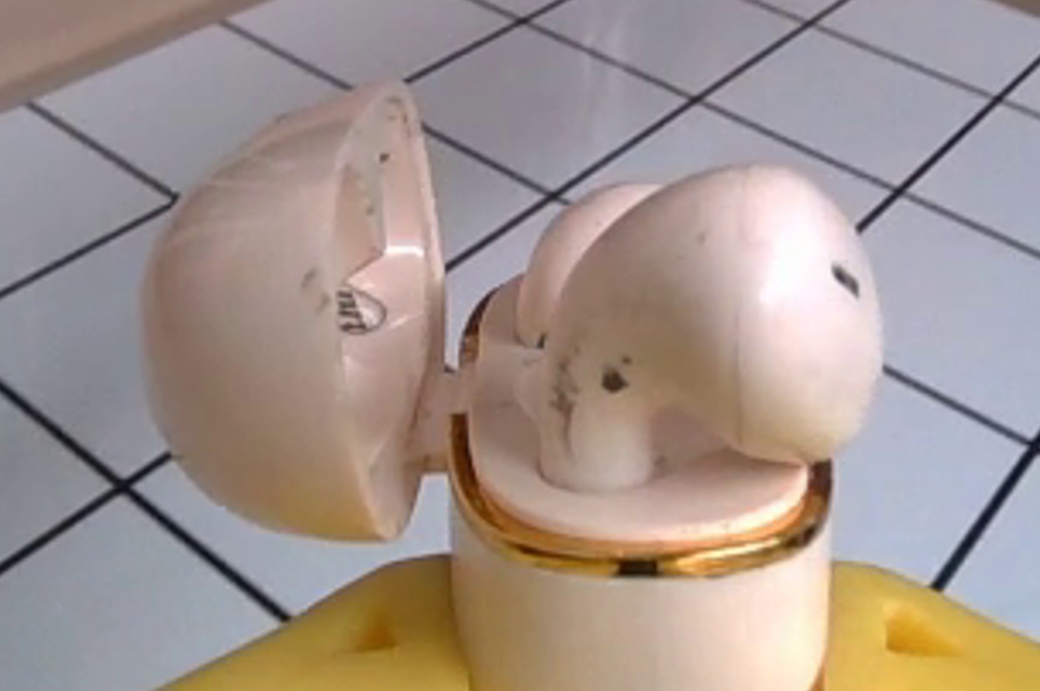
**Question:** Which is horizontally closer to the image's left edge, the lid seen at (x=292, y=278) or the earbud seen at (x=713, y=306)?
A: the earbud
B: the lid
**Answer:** B

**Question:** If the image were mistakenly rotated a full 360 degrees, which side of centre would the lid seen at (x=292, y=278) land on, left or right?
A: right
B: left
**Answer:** B

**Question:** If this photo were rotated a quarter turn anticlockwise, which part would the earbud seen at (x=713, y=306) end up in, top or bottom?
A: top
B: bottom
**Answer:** A

